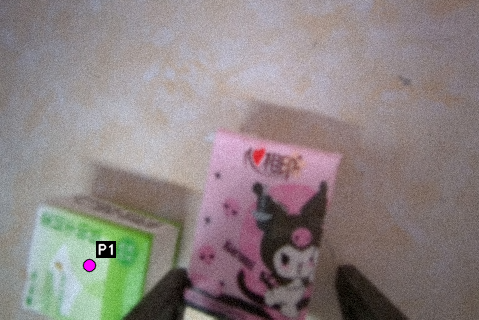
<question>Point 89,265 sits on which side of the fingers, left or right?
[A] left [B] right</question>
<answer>A</answer>
